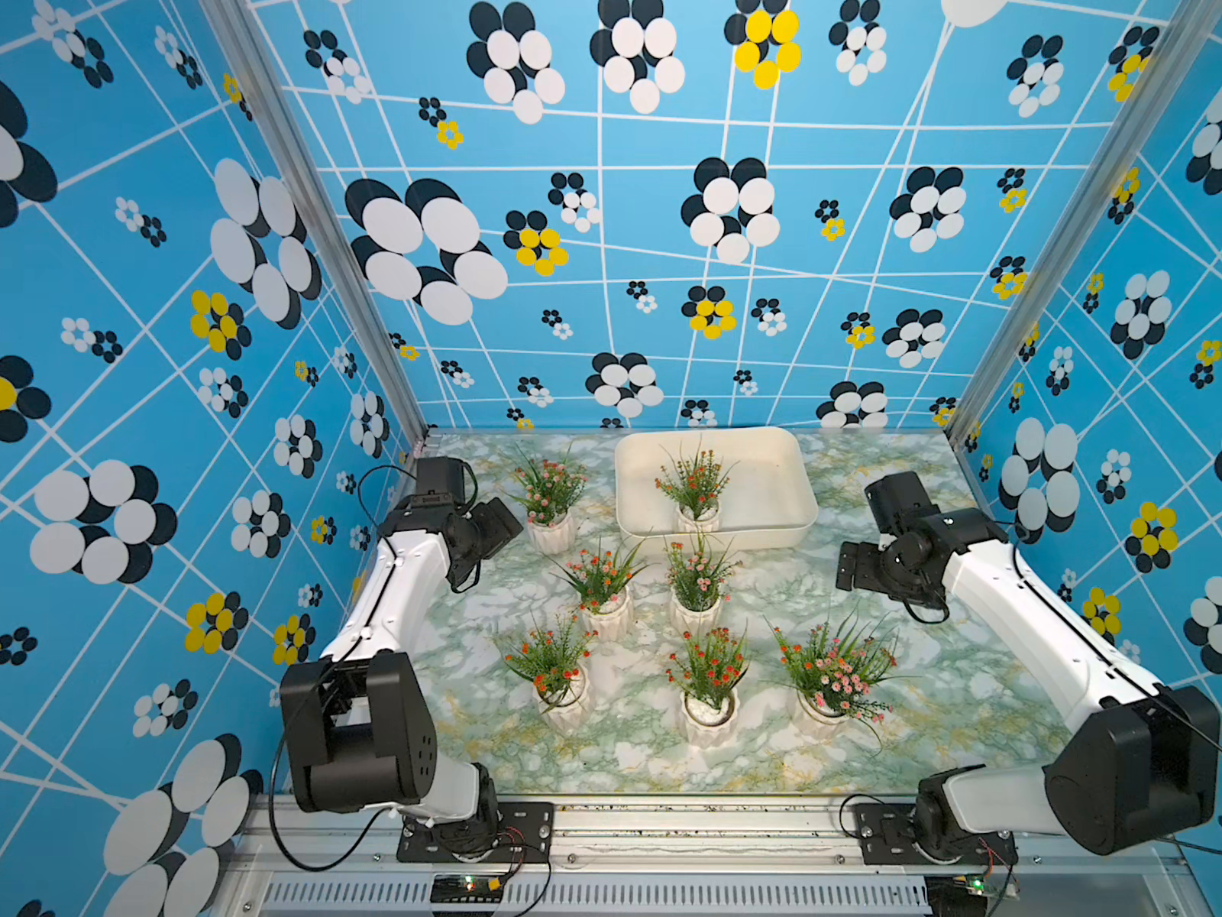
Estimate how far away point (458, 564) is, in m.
0.79
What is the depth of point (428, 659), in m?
0.92
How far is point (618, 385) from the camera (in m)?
1.19
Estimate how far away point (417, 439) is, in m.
1.26
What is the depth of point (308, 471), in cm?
89.3
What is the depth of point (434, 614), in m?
0.97
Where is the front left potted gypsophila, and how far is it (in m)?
(554, 662), 0.788 m
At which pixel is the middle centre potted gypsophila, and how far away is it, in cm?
(697, 573), 86.2 cm
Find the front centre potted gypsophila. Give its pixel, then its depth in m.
(710, 672), 0.740 m
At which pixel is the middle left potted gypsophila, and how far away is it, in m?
(602, 579), 0.849 m
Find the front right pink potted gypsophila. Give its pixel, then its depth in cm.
(838, 675), 73.4 cm
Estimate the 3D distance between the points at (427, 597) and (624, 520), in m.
0.54
